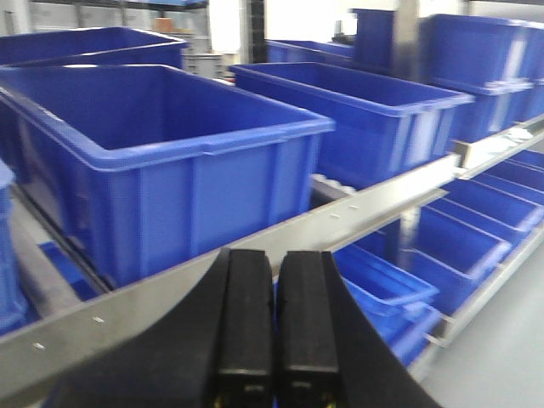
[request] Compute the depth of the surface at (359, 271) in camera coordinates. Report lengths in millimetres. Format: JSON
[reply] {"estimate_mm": 1192}
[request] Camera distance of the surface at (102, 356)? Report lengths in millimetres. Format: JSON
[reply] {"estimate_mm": 72}
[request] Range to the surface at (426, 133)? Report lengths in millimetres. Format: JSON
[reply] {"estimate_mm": 892}
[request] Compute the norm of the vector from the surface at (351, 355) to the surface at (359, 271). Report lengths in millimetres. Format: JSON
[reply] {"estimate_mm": 1164}
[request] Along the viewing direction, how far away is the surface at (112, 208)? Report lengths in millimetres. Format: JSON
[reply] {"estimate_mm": 458}
